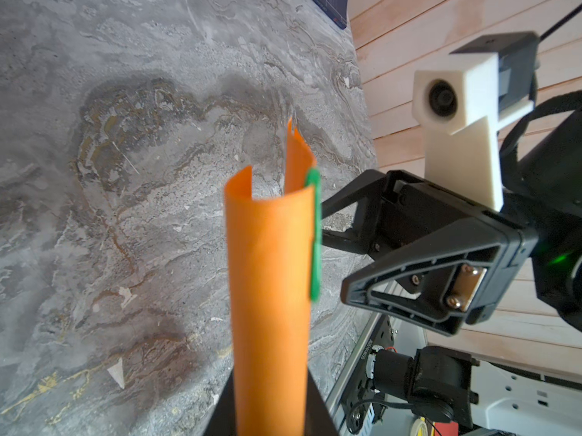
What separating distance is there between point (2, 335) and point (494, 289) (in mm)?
267

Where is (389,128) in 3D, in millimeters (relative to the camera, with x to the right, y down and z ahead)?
(211, -182, 583)

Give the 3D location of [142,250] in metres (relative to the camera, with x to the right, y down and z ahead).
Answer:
(-0.111, 0.023, 0.184)

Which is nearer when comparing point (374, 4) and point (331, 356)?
point (331, 356)

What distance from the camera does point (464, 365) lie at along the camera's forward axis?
381 millimetres

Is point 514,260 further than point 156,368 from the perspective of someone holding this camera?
No

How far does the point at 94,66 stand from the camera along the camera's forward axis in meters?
0.17

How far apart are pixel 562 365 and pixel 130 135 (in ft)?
2.76

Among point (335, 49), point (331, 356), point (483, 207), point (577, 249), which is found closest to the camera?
point (483, 207)

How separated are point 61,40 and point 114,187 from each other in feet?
0.30

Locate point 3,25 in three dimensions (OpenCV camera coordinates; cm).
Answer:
(-16.3, -10.3, 13.4)

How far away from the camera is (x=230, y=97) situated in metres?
0.26

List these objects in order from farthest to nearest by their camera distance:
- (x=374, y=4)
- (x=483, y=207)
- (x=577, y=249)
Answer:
(x=374, y=4), (x=577, y=249), (x=483, y=207)

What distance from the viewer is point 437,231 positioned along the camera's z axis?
0.491ft

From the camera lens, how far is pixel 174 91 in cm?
21.1

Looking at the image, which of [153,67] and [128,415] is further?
[153,67]

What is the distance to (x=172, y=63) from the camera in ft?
0.69

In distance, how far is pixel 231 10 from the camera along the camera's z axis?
26.8cm

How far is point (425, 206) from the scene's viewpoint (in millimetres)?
176

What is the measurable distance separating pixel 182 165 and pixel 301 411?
7.80 inches

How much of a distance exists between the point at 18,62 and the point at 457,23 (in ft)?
1.97

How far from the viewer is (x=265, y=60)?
303 millimetres

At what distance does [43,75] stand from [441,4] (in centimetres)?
58.9
